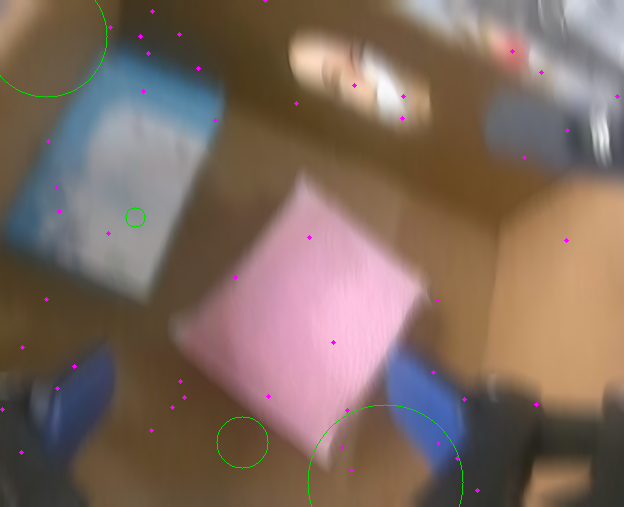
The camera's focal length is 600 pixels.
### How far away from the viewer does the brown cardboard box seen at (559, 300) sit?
0.298 m

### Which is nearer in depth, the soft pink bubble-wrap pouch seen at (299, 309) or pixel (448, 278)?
the soft pink bubble-wrap pouch seen at (299, 309)

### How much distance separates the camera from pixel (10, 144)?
0.202 m

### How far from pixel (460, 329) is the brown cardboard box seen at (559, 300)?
0.061 m

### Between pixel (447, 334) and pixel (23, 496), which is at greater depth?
pixel (447, 334)

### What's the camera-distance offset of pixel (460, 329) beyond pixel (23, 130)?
0.123 m

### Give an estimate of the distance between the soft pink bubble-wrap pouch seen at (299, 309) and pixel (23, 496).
0.213 m

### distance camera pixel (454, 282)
0.344 m

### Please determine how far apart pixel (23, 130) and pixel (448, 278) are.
0.241 m

